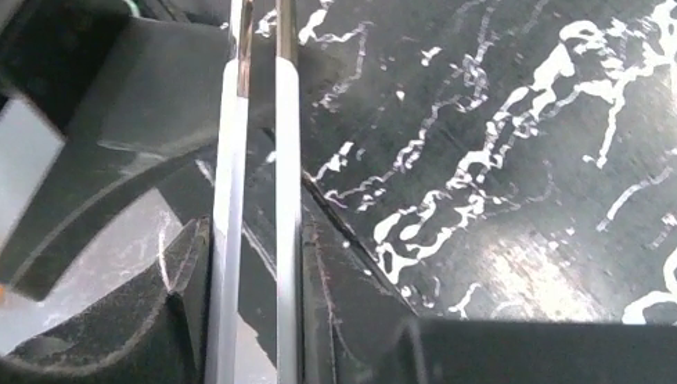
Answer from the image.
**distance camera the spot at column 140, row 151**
17.9 cm

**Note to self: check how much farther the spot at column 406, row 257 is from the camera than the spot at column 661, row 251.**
7.4 cm

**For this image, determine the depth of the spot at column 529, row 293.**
40.2 cm

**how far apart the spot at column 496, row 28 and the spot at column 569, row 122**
8.0 cm

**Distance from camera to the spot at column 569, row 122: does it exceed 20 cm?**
Yes

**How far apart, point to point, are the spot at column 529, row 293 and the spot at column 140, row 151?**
29.9 cm

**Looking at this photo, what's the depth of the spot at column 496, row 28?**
41.1 cm

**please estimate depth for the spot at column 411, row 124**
44.0 cm

